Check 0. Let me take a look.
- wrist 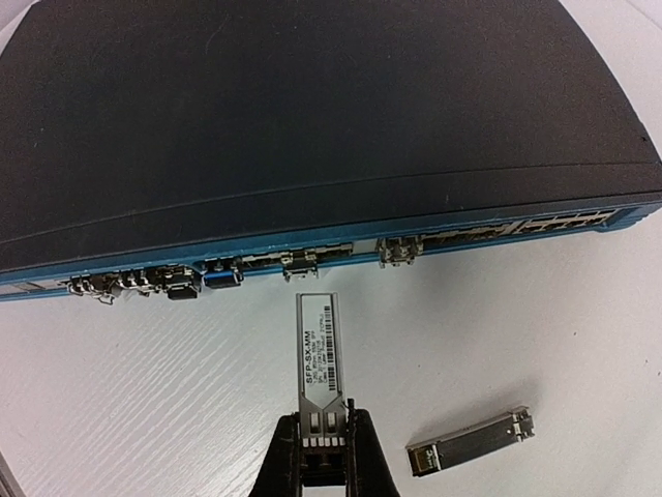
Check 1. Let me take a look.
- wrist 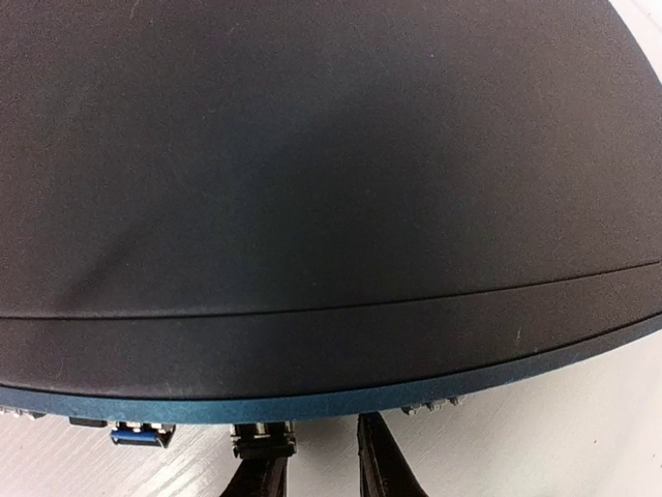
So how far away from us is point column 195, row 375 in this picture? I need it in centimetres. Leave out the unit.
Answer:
6.1
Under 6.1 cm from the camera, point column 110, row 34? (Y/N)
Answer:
N
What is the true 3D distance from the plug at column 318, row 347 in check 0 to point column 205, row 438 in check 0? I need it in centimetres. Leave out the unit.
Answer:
8.5
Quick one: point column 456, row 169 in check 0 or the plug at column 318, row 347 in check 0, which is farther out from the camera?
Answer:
point column 456, row 169 in check 0
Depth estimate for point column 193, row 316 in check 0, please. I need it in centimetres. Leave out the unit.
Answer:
15.6
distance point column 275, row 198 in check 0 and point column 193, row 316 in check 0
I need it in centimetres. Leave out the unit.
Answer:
7.3
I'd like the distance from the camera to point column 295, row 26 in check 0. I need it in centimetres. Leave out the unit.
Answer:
15.5
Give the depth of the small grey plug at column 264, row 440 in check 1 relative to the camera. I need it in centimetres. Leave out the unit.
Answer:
6.7
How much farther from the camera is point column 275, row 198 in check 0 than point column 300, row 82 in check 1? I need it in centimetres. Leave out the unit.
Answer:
4.6
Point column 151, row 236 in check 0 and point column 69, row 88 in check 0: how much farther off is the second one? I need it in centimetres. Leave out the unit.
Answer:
3.4
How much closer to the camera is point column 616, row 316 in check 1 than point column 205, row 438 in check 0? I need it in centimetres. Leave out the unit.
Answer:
6.6
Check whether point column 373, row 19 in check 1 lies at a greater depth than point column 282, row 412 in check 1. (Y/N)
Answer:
Y
